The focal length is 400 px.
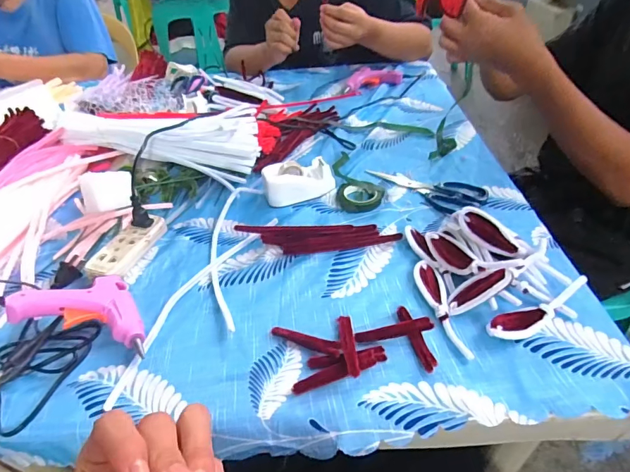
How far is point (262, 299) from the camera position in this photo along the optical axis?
436 millimetres

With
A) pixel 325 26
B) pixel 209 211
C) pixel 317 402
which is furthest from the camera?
pixel 325 26

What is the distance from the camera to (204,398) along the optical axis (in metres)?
0.349

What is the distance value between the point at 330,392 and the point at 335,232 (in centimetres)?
20.8

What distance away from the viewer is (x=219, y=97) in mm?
852

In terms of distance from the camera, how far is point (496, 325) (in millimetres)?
374

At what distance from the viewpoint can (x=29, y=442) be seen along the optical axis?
0.342 metres

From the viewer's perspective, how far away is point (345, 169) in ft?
2.071

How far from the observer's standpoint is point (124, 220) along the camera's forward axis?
55.0 centimetres

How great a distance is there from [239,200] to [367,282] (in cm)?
24.0

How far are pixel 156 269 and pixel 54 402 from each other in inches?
6.78

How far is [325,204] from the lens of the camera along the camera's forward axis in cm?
56.1

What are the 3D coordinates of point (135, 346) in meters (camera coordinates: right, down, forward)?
(-0.173, 0.107, 0.383)

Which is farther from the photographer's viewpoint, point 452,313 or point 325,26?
point 325,26

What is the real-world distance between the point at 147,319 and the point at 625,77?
849 millimetres

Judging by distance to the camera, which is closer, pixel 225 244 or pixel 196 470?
pixel 196 470

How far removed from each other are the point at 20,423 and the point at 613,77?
98.1cm

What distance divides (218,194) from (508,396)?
0.460m

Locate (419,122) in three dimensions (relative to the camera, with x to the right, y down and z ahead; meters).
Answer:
(0.199, -0.216, 0.753)

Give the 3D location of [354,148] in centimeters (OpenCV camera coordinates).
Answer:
(6.8, -15.1, 68.1)

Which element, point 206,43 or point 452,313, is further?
point 206,43

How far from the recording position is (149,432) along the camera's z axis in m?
0.215

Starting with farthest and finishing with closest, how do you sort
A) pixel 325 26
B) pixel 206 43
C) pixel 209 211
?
pixel 206 43, pixel 325 26, pixel 209 211
